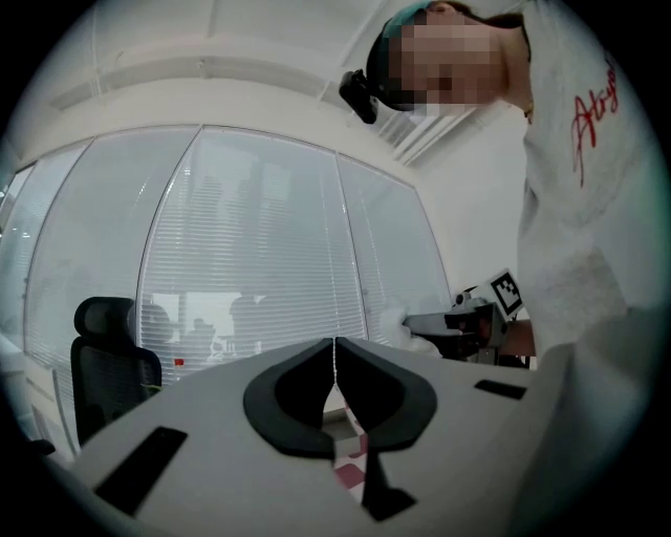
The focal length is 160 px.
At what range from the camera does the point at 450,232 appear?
5.155ft

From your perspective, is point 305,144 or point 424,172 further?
point 424,172

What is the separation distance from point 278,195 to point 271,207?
0.10 metres

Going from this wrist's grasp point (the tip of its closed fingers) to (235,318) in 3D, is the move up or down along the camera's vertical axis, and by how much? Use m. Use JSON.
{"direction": "down", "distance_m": 0.170}

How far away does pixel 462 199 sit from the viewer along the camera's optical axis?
4.737 ft

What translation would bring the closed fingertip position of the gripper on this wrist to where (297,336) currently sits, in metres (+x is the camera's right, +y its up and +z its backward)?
(-0.181, -0.272, -0.571)

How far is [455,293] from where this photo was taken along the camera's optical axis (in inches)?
55.36

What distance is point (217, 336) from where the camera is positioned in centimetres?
52.9

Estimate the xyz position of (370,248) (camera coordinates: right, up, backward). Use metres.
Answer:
(0.243, 0.119, -1.060)

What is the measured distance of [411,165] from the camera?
1.96 m

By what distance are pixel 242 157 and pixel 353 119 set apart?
177.4 centimetres

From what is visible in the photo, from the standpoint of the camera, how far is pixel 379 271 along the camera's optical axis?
1.03 m

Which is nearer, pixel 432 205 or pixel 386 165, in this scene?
pixel 386 165

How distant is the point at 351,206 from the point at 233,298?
944 millimetres

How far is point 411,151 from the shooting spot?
1.65 m

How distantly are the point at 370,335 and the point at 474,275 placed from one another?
1353 millimetres

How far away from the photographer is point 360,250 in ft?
3.32

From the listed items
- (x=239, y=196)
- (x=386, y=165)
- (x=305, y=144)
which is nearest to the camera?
(x=239, y=196)

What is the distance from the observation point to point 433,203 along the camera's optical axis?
174.6cm

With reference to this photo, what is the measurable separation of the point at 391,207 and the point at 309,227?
857 mm

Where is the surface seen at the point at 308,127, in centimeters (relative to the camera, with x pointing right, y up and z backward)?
(-24.5, 129.2, -119.3)

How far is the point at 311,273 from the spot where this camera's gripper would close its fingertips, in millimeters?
714

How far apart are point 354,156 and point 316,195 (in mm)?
742

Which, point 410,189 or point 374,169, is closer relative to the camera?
point 374,169

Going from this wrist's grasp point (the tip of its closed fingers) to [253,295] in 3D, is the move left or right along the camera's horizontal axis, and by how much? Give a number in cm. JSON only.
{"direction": "left", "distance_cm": 37.0}

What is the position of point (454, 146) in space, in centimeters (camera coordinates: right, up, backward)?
(153.6, 153.5, -145.4)

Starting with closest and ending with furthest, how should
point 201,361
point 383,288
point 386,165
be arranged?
point 201,361 → point 383,288 → point 386,165
